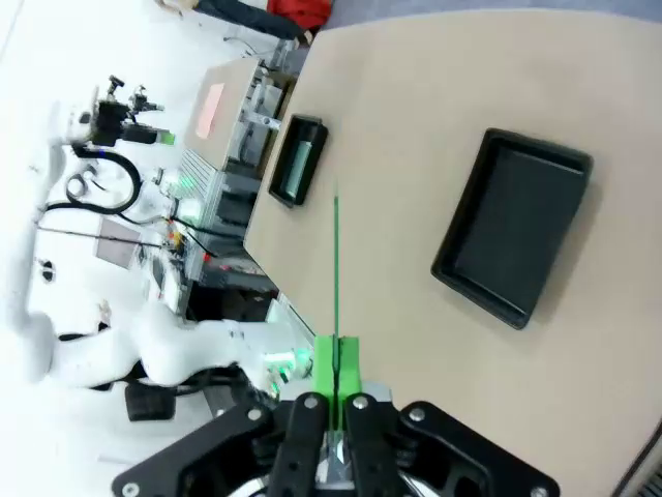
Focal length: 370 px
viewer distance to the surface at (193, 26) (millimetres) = 2603
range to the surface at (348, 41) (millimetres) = 702
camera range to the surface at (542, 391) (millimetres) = 322
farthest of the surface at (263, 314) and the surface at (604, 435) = surface at (263, 314)
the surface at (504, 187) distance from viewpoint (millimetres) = 393
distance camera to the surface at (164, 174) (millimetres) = 2424
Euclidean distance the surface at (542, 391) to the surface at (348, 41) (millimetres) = 736
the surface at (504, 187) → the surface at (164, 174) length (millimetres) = 2516
